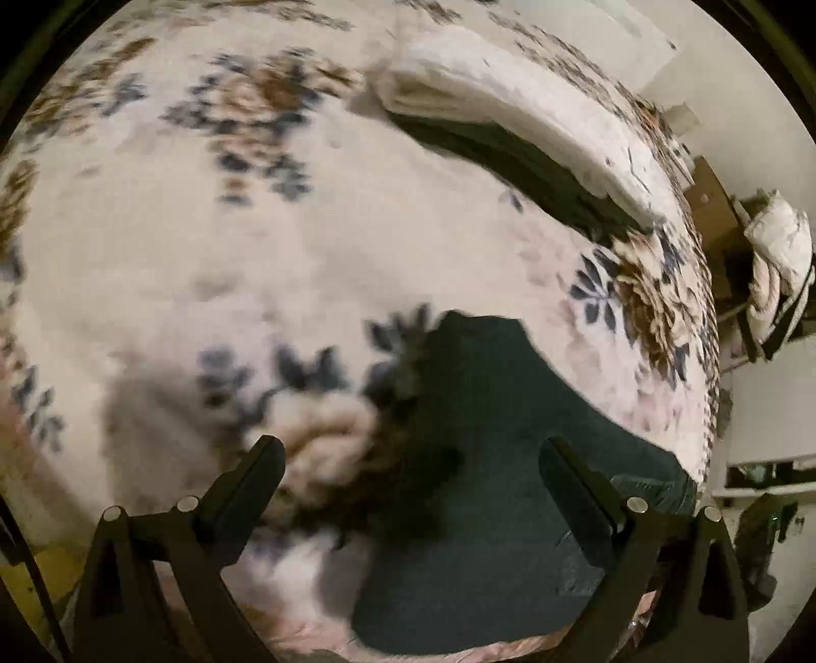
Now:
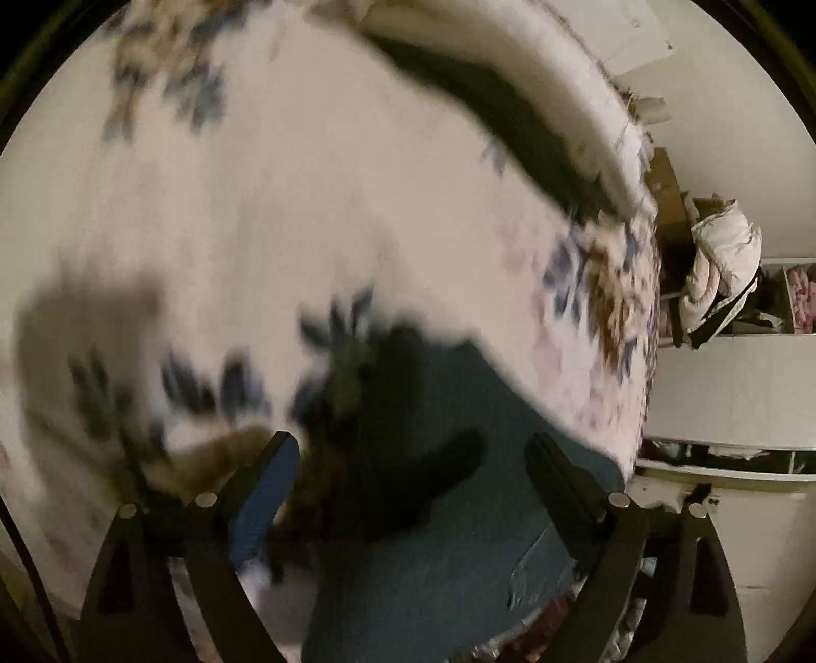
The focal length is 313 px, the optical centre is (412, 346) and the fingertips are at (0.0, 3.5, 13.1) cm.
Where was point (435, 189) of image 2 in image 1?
[464, 228]
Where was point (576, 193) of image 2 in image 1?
[597, 217]
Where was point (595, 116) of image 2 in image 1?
[588, 144]
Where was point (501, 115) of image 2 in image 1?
[516, 162]
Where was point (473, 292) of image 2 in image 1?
[504, 302]
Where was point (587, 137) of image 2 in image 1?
[587, 165]
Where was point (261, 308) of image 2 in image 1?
[344, 320]
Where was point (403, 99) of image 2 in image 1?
[431, 161]
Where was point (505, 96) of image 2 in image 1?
[515, 145]
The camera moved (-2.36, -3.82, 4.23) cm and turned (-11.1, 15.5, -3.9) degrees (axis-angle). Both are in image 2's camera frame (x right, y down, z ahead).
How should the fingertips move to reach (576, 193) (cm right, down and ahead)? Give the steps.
Match in image 1: (597, 217)
Lens distortion: too large to triangulate
Depth ≈ 23.8 cm
Right of the camera ≈ 15.3 cm
Down from the camera ≈ -14.3 cm
Offset = (right, down, depth) − fingertips = (15.3, -14.3, 23.8) − (0.0, 3.5, 13.1) = (15.3, -17.8, 10.7) cm
Between the fingers? no
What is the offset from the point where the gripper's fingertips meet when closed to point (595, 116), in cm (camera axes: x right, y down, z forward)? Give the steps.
Match in image 1: (588, 144)
Lens distortion: large, but it mostly cancels out here
Without the rotation = (588, 144) rotated by (11.1, -15.5, 3.9) degrees = (521, 88)
Shift in x = 521 − 595 = -74 px
Pixels from centre = 521 − 412 = 109 px
Depth = (focal length × move right − pixels from centre × move ahead) / shift = (313 × (-2.36) − 109 × 4.23) / (-74) = (-738.68 − 461.07) / (-74) = -1199.75 / (-74) = 16.2 cm
Right of the camera ≈ 14.3 cm
Down from the camera ≈ -17.9 cm
Offset = (right, down, depth) − fingertips = (14.3, -17.9, 16.2) − (0.0, 3.5, 13.1) = (14.3, -21.4, 3.1) cm
Between the fingers? no
